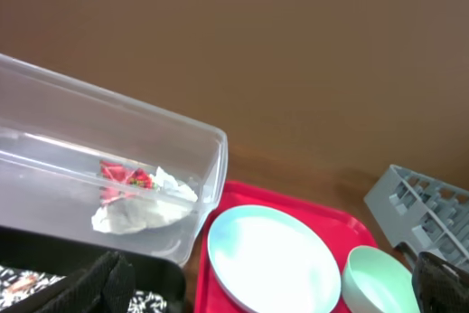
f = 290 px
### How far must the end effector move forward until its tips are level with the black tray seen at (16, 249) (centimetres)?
12.5 cm.

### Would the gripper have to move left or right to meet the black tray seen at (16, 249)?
Left.

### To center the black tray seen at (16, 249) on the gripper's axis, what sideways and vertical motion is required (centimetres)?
22.6 cm left and 10.8 cm down.

